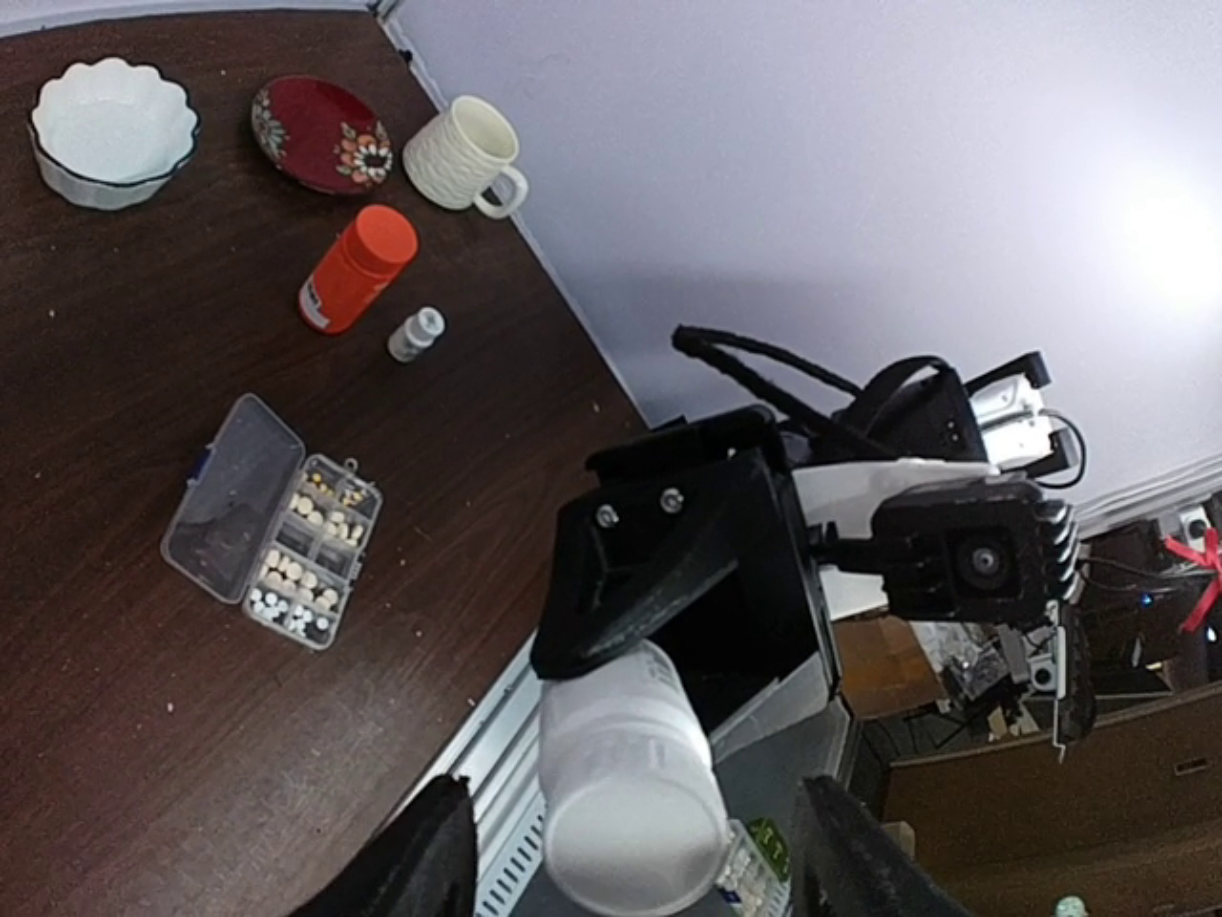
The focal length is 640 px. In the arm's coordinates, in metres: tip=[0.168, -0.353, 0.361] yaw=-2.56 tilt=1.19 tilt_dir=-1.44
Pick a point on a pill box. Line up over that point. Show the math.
Pill box: at (281, 562)
Going straight down, the gripper lands at: (635, 810)
Offset right in the image ≈ 0.023 m (as if seen from straight overhead; perspective puts the point's pixel left of the landing spot)
Offset up in the image ≈ 0.149 m
Image right, in the arm's axes = (cos(yaw), sin(yaw)) = (cos(-2.56), sin(-2.56)) = (-0.836, -0.549)
Image up, in the arm's axes = (-sin(yaw), cos(yaw)) = (0.549, -0.836)
Move = offset right × image right + offset up × image up = 0.023 × (-0.836, -0.549) + 0.149 × (0.549, -0.836) = (0.063, -0.137) m
Target = tip + move = (0.168, -0.353) + (0.063, -0.137) = (0.231, -0.490) m
Distance to move = √(0.063² + (-0.137)²) = 0.151 m
Lined up already (within 0.02 m)? 0.151 ≥ 0.02, so no
